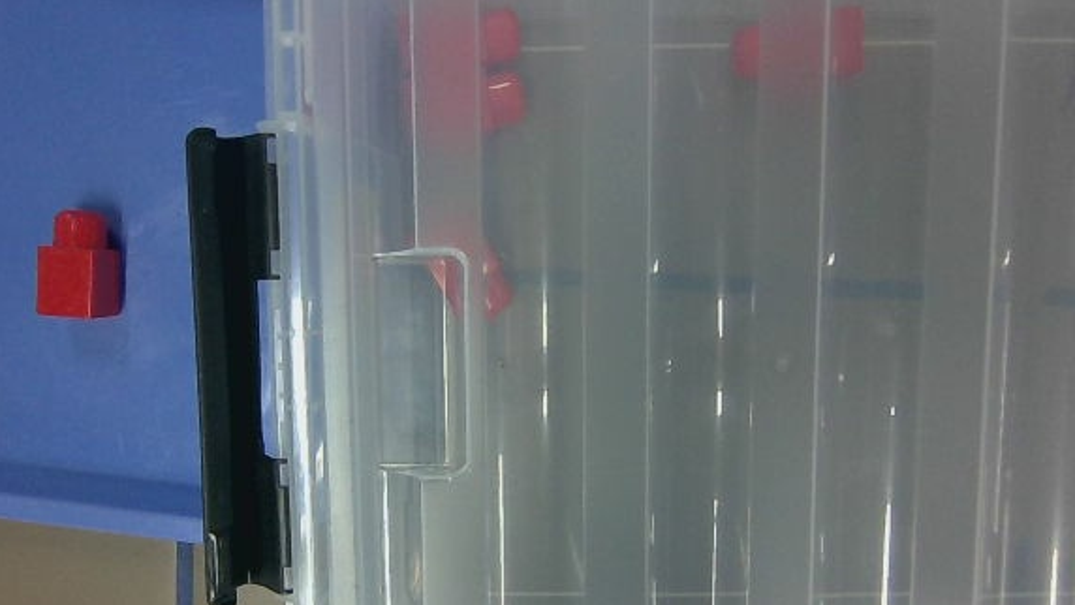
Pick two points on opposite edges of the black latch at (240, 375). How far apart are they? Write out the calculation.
Actual size ≈ 16.6 cm
Edges: (230, 139), (249, 583)
Size in the image = √((249 - 230)² + (583 - 139)²) = 444 px
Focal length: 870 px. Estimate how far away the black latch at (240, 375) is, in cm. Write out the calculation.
Depth = focal length × actual size / size in the image = 870 × 16.6 / 444 = 32.5 cm
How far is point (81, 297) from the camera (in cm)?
46.7
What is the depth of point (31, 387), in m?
0.500
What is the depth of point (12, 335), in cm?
49.7
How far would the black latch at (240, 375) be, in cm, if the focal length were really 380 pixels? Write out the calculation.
Depth = focal length × actual size / size in the image = 380 × 16.6 / 444 = 14.2 cm
